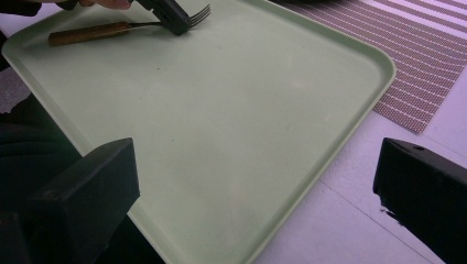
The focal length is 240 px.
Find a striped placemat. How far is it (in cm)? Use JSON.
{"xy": [415, 29], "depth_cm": 27.1}
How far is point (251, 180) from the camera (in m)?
0.186
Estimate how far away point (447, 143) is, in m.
0.195
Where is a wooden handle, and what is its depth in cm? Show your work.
Location: (64, 37)
Edges: (48, 40), (129, 27)
Apparent size = √((129 - 48)² + (40 - 27)²) = 82 px
Physical size ≈ 9.8 cm
Distance = focal length · physical size / apparent size = 240 · 9.8 / 82 = 28.7 cm
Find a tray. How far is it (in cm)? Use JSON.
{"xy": [240, 99], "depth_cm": 22.9}
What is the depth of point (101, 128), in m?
0.223
